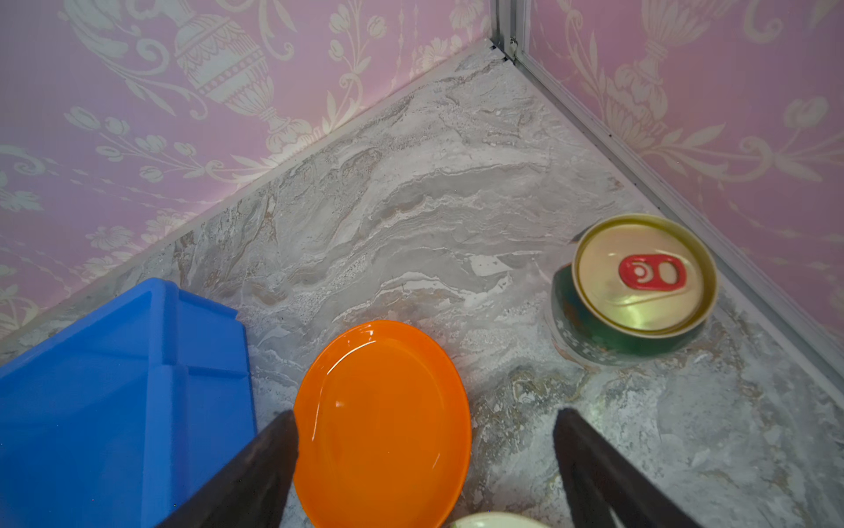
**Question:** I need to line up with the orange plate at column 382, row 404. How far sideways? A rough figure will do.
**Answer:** Measured sideways from the fingers, the position of the orange plate is 33 millimetres left.

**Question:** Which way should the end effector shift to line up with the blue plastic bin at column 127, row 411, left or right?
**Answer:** Compared with the jaws, the blue plastic bin is off to the left.

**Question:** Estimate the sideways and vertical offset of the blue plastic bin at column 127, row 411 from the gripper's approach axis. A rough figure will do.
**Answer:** The sideways and vertical offset from the gripper's axis to the blue plastic bin at column 127, row 411 is 311 millimetres left and 189 millimetres down.

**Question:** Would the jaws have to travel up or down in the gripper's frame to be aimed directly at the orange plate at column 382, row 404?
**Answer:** To aim directly at the orange plate at column 382, row 404, the end effector must shift, in its own frame, down.

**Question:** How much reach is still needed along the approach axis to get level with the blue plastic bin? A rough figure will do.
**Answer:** Along the tool axis, the blue plastic bin sits beyond the tool tip by 152 millimetres.

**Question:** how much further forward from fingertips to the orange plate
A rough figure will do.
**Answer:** For the fingertips to be even with the orange plate, the arm must advance 109 millimetres.

